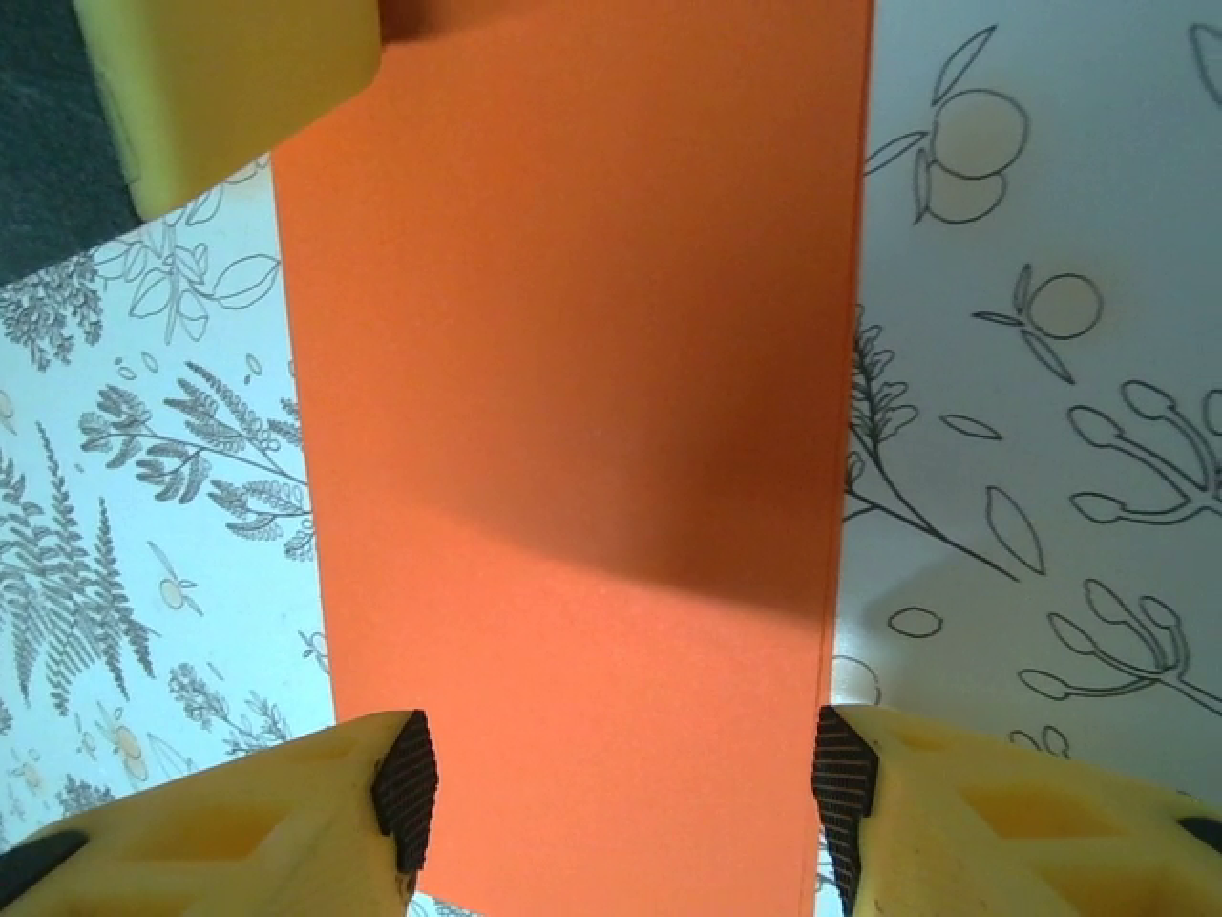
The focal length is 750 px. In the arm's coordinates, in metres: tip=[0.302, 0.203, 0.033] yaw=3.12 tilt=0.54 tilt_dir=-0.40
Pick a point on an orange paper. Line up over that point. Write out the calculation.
Orange paper: at (569, 239)
Going straight down, the gripper lands at: (696, 660)
Error right in the image ~ -0.019 m
Error up in the image ~ 0.062 m
Image right, in the arm's axes = (cos(yaw), sin(yaw)) = (cos(3.12), sin(3.12)) = (-1.000, 0.022)
Image up, in the arm's axes = (-sin(yaw), cos(yaw)) = (-0.022, -1.000)
Move = error right * image right + error up * image up = -0.019 * (-1.000, 0.022) + 0.062 * (-0.022, -1.000) = (0.018, -0.062) m
Goal = tip + move = (0.302, 0.203) + (0.018, -0.062) = (0.320, 0.141) m
Length of the move = sqrt(0.018**2 + (-0.062)**2) = 0.065 m
Lined up before moving (within 0.02 m)? 0.065 >= 0.02, so no
